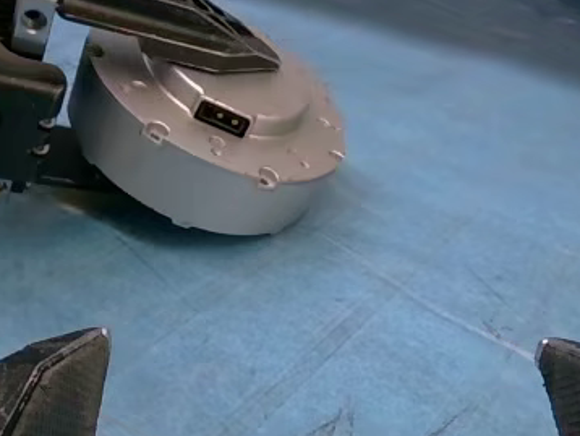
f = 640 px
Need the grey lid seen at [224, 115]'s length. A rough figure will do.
Approximately 4 inches
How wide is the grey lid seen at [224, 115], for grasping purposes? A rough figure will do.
Approximately 2 inches
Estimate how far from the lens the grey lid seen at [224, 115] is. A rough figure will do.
Approximately 8 inches
